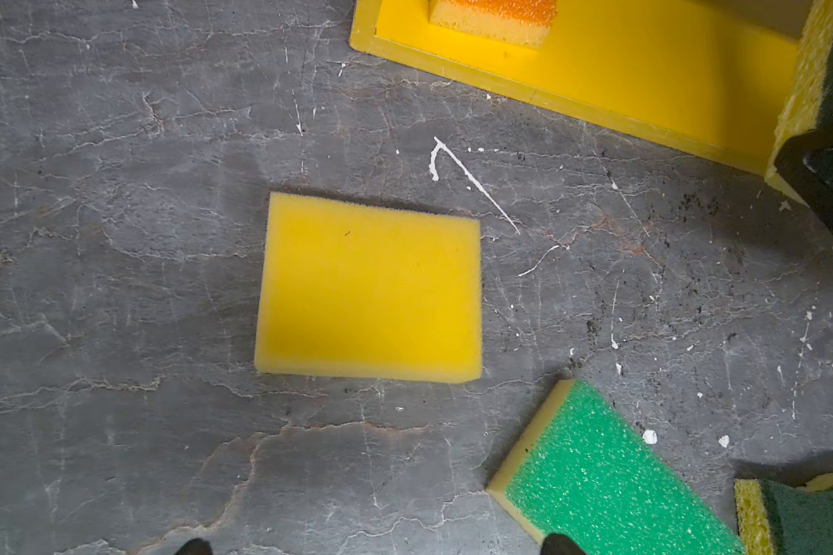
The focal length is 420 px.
**Question:** Counting the bright green rectangular sponge at pixel column 579, row 482 and the yellow foam sponge at pixel column 373, row 274, how many lie further right in the image than the yellow foam sponge at pixel column 373, row 274: one or none?
**Answer:** one

**Question:** Dragging a cursor across the photo from the right edge to the left edge, which would it pass first, the yellow foam sponge at pixel column 373, row 274 or the bright green rectangular sponge at pixel column 579, row 482?
**Answer:** the bright green rectangular sponge

**Question:** When handing tools across in bottom-to-top image order, which of the orange sponge at pixel column 487, row 0 or the bright green rectangular sponge at pixel column 579, row 482 passes over last?
**Answer:** the orange sponge

**Question:** If the photo is trimmed a little at a time from the bottom, which of the yellow foam sponge at pixel column 373, row 274 or the bright green rectangular sponge at pixel column 579, row 482 gets cut off first?
**Answer:** the bright green rectangular sponge

**Question:** In OpenGL-style texture coordinates with v = 0 at the bottom of the image, which has the greater v, the yellow foam sponge at pixel column 373, row 274 or the orange sponge at pixel column 487, row 0?
**Answer:** the orange sponge

